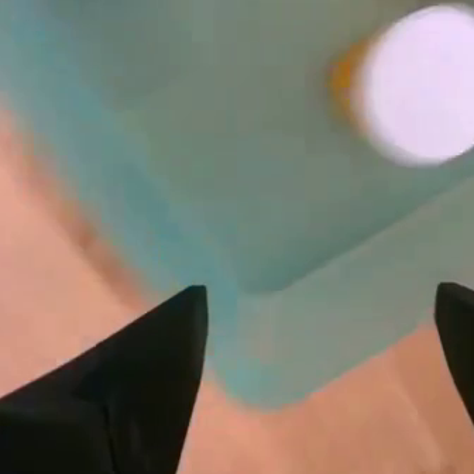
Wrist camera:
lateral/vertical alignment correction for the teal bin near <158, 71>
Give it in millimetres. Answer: 62mm to the left, then 50mm up.
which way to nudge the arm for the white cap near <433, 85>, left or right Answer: Right.
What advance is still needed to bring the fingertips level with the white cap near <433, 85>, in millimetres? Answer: 43mm.
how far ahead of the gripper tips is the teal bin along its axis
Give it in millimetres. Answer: 104mm.
